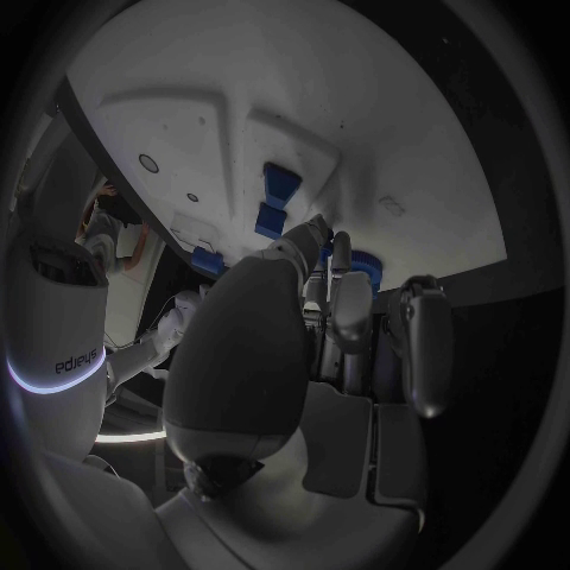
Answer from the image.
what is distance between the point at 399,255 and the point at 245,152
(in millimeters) Approx. 153 millimeters
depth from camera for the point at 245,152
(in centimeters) Approx. 8.1 centimeters
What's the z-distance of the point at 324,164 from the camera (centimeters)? Approx. 7.6 centimeters
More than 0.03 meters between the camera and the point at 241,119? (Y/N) Y
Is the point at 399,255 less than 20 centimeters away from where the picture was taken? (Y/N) Y
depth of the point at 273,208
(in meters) Approx. 0.122 meters
